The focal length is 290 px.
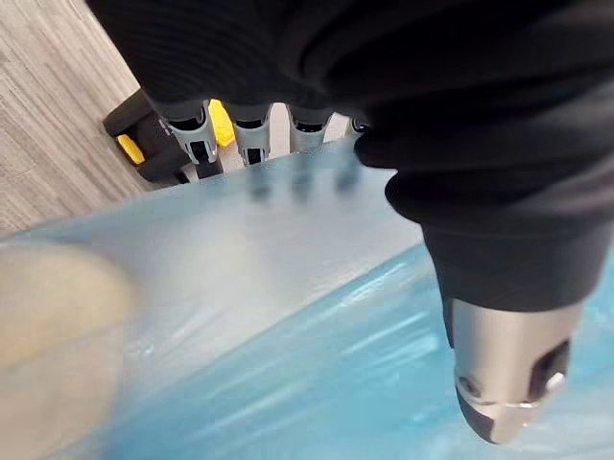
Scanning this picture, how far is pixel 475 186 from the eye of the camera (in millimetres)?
64

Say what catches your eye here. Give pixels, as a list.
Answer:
- blue film (288, 316)

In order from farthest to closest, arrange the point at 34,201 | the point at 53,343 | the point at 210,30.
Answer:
the point at 34,201, the point at 53,343, the point at 210,30

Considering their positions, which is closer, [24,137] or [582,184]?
[582,184]

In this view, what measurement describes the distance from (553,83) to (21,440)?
0.646 ft

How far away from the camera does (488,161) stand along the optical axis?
6.4 centimetres

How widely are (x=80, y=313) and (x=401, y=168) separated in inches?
4.92

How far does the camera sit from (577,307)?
0.072 metres

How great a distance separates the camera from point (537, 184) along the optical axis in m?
0.062

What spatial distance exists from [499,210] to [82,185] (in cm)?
115.4

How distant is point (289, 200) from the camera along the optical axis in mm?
126

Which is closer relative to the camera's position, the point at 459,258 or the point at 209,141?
the point at 459,258

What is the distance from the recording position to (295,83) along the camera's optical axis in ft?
0.207

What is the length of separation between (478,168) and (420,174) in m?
0.012

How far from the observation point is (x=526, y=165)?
0.206ft

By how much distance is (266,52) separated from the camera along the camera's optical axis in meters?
0.053

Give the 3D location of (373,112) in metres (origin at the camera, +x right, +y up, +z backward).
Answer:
(0.013, 0.027, -0.062)

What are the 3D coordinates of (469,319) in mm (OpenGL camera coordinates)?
(35, -18, -65)
